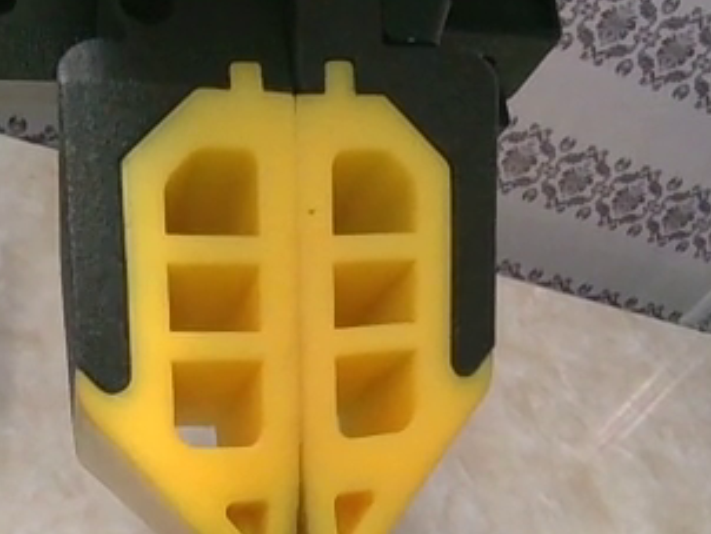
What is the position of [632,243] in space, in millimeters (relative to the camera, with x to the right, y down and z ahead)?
(258, -21, 879)

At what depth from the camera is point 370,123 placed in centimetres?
11.3

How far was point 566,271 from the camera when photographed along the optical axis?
88.9 centimetres

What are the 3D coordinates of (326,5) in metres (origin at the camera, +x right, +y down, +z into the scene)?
(-0.004, -0.030, 0.112)

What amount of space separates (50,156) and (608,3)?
418 millimetres

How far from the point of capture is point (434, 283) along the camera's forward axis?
11.5cm

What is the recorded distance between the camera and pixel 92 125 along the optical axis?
0.339ft

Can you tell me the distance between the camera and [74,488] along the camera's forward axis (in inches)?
17.47

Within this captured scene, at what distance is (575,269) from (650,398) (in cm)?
17.9

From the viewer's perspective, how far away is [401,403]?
0.381 feet

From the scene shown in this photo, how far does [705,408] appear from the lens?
30.40 inches

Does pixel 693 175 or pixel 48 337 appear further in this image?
pixel 693 175

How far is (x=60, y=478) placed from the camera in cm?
44.4

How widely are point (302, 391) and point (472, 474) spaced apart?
0.49m

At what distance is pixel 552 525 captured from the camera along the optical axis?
58.1cm

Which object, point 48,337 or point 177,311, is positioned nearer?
point 177,311

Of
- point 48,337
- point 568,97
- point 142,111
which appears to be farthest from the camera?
point 568,97

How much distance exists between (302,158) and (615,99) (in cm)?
70.0

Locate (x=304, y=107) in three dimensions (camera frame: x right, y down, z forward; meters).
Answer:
(-0.006, -0.018, 0.110)

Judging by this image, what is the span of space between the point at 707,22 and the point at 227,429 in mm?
704

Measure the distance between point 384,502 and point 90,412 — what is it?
0.122ft

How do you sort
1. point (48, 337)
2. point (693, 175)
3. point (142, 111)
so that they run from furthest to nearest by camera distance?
point (693, 175) → point (48, 337) → point (142, 111)
